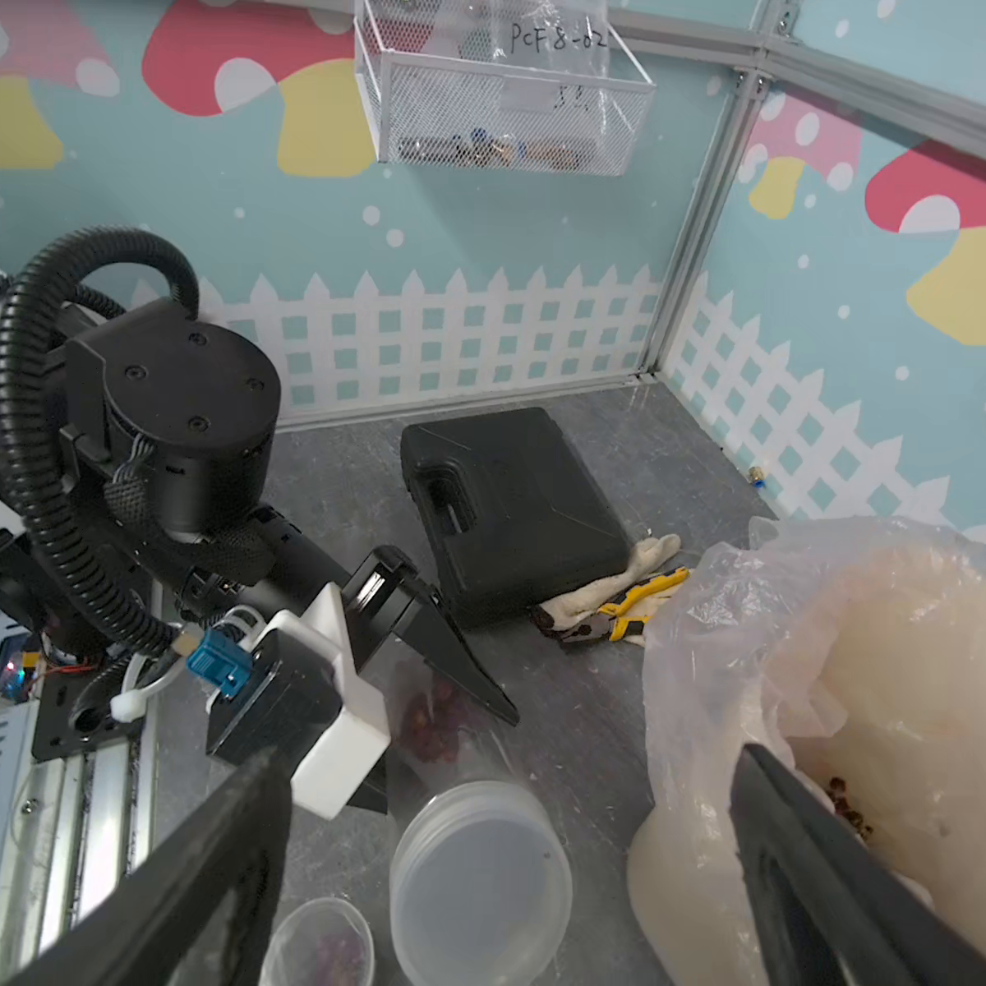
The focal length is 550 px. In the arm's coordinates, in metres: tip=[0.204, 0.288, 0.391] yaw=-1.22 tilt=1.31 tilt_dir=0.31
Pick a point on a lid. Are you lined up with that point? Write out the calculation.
Lid: pixel (480, 871)
Where the gripper would land if it went straight down: (462, 934)
Offset right in the picture ≈ 0.004 m
Offset up in the picture ≈ 0.013 m
Picture right, in the arm's axes = (cos(yaw), sin(yaw)) = (cos(-1.22), sin(-1.22)) = (0.344, -0.939)
Picture up, in the arm's axes = (-sin(yaw), cos(yaw)) = (0.939, 0.344)
Move = offset right · picture right + offset up · picture up = 0.004 · (0.344, -0.939) + 0.013 · (0.939, 0.344) = (0.014, 0.001) m
Goal = tip + move = (0.204, 0.288) + (0.014, 0.001) = (0.218, 0.289) m
Distance to move = √(0.014² + 0.001²) = 0.014 m
Lined up (within 0.02 m)? 0.014 < 0.02, so yes
